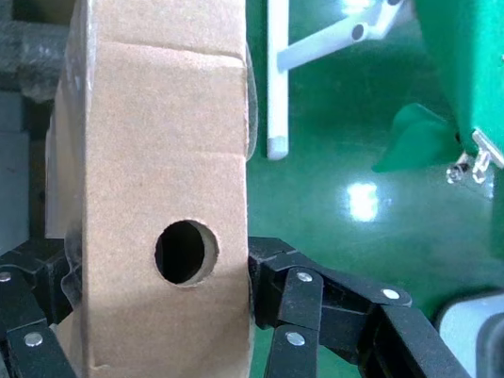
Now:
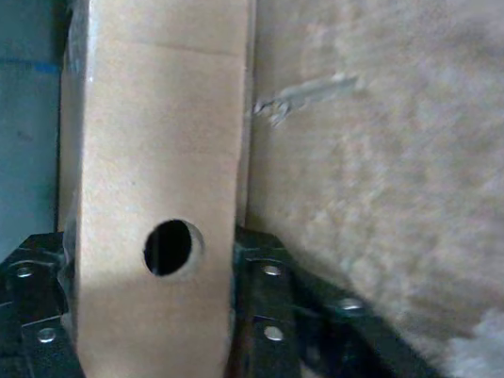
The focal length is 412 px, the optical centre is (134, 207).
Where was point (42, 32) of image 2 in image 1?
[18, 114]
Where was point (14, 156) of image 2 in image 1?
[4, 182]
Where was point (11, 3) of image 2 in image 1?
[0, 100]
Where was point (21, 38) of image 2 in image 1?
[6, 118]
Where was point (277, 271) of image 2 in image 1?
on the gripper
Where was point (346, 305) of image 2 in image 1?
on the gripper
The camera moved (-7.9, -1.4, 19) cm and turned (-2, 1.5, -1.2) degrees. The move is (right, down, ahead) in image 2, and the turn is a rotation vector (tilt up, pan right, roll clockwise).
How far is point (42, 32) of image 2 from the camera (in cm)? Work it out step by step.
In image 1: (18, 114)
Lens distortion: small
Without the rotation = (18, 114) rotated by (2, -1.5, 1.2) degrees = (7, 95)
Disparity in y = 95 − 32 = 63 px
Pixels from centre = 95 − 207 = -112 px
Depth = (focal length × move down − pixels from centre × move ahead) / disparity = (412 × (-1.4) − (-112) × 19) / 63 = (-576.8 − (-2128)) / 63 = 1551.2 / 63 = 24.6 cm
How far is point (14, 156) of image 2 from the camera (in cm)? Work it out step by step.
In image 1: (4, 182)
Lens distortion: small
Without the rotation = (4, 182) rotated by (2, -1.5, 1.2) degrees = (-8, 164)
Disparity in x = -8 − 14 = -22 px
Pixels from centre = -8 − 134 = -142 px
Depth = (focal length × move right − pixels from centre × move ahead) / disparity = (412 × (-7.9) − (-142) × 19) / (-22) = (-3254.8 − (-2698)) / (-22) = -556.8 / (-22) = 25.3 cm
